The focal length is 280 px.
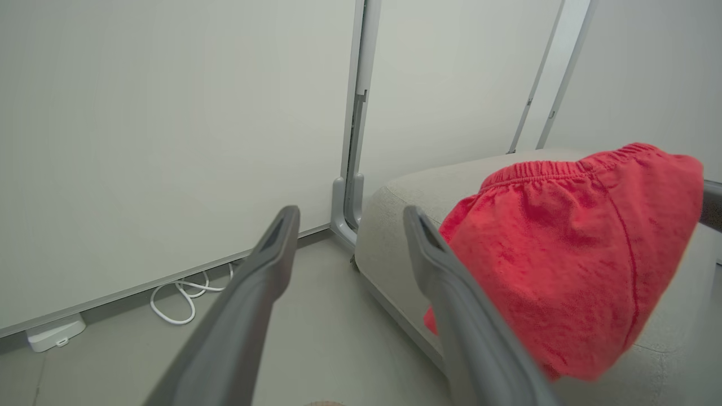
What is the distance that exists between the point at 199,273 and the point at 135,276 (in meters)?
0.175

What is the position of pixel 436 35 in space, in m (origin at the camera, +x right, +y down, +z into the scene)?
(0.236, -0.490, 0.838)

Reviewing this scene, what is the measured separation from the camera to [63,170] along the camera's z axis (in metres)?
0.450

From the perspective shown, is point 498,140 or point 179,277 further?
point 498,140

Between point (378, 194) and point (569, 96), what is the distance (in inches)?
46.49

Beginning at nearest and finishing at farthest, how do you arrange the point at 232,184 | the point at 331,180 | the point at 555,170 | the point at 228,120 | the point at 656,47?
the point at 555,170 < the point at 228,120 < the point at 232,184 < the point at 331,180 < the point at 656,47

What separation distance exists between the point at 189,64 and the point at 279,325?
0.587m

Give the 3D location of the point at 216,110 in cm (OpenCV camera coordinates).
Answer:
(-29.7, -17.4, 56.3)

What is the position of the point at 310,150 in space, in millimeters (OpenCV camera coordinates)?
(-135, -120, 746)

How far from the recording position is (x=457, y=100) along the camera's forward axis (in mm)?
1036

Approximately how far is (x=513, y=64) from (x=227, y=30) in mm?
1143

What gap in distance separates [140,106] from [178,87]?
7.5 cm

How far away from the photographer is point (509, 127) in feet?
4.530

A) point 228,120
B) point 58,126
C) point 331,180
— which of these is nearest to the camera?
point 58,126

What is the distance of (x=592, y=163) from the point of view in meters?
0.168

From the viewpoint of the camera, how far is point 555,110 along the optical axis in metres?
1.284

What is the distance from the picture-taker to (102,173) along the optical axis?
0.488m

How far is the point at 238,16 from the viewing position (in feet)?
1.695

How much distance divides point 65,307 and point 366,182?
799 millimetres

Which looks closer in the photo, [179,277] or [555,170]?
[555,170]

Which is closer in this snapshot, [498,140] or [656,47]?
[656,47]

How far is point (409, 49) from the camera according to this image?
80.0 cm

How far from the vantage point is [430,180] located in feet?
2.002
